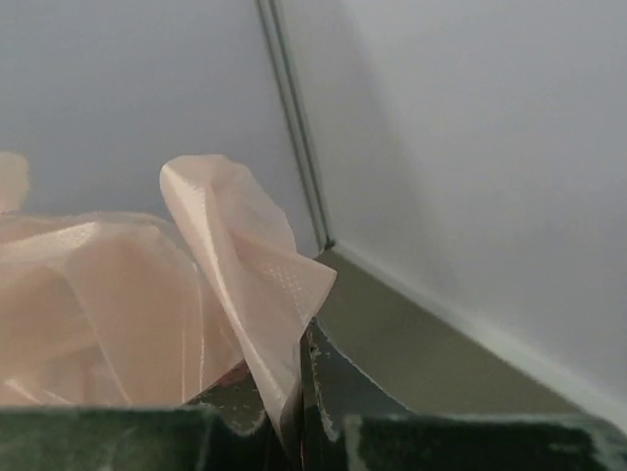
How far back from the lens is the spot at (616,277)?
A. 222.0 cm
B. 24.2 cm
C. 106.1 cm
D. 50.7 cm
D. 50.7 cm

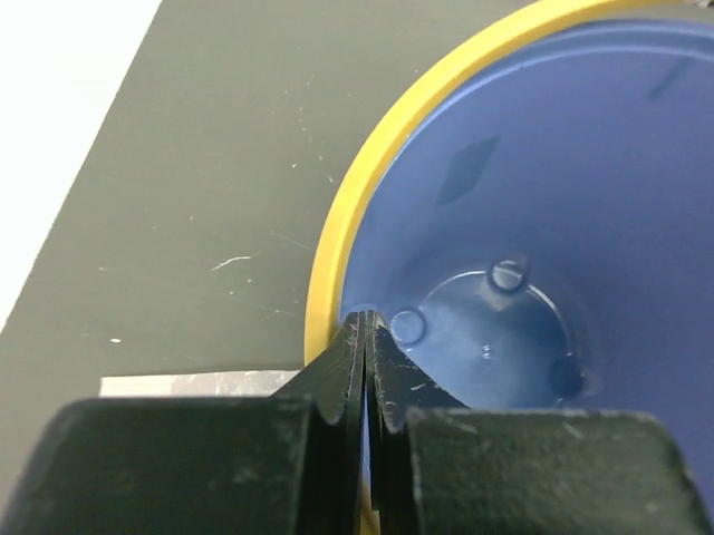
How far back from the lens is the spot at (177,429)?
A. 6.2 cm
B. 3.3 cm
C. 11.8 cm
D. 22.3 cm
B. 3.3 cm

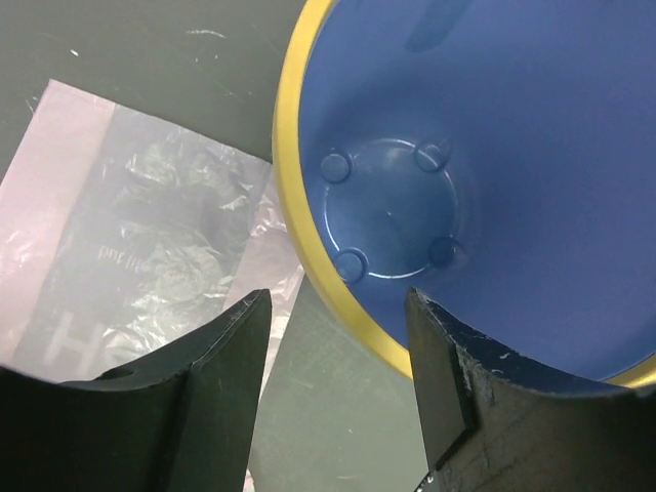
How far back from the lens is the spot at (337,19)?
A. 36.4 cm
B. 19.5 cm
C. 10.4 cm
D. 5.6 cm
B. 19.5 cm

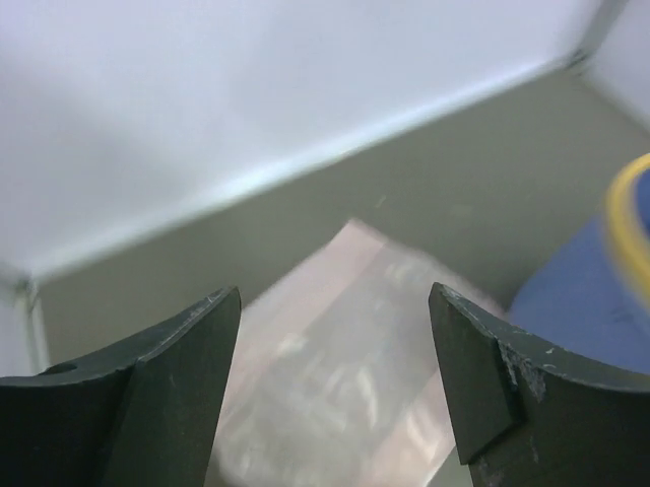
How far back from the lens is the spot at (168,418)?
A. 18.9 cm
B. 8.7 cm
B. 8.7 cm

